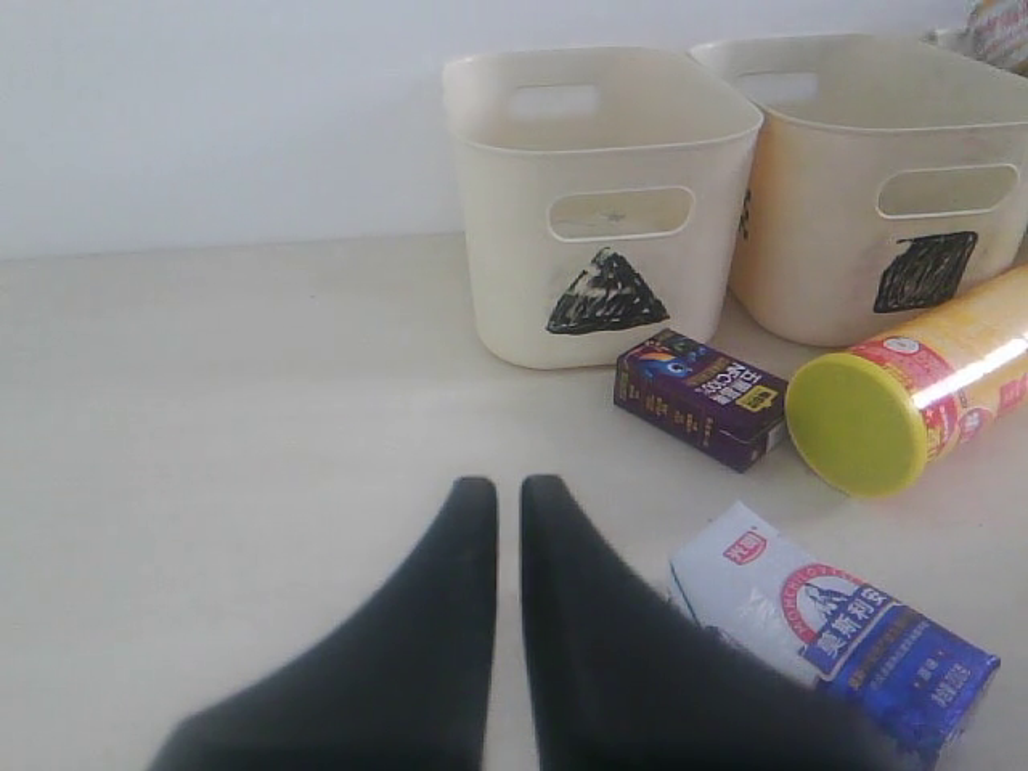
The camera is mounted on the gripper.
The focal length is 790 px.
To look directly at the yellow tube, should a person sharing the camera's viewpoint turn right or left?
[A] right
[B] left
[A]

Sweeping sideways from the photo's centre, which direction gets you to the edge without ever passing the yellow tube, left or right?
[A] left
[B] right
[A]

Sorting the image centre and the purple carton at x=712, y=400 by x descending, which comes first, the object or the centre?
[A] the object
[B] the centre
[A]

